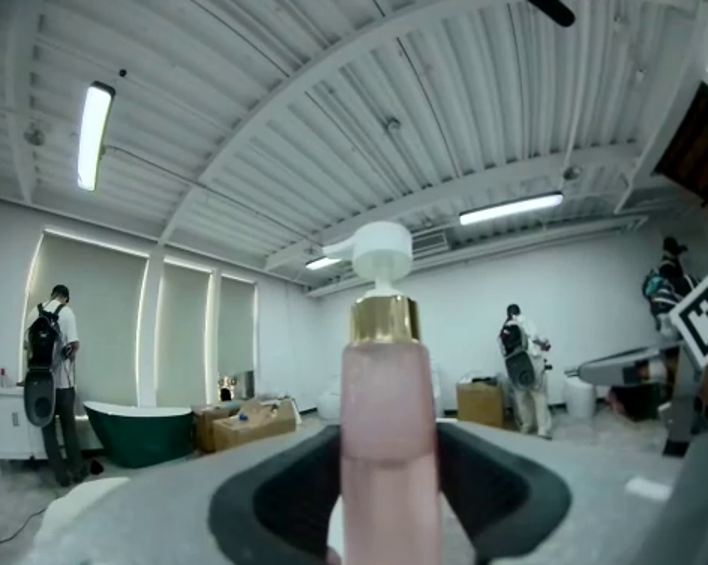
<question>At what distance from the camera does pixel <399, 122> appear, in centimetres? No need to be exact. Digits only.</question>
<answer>166</answer>
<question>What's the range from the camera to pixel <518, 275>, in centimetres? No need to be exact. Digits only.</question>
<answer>292</answer>
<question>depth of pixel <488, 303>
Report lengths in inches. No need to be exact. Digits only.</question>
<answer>121</answer>
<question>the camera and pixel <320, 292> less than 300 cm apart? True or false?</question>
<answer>False</answer>
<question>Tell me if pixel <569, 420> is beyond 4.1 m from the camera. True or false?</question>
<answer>False</answer>
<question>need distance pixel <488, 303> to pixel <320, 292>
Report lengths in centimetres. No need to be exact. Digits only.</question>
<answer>303</answer>
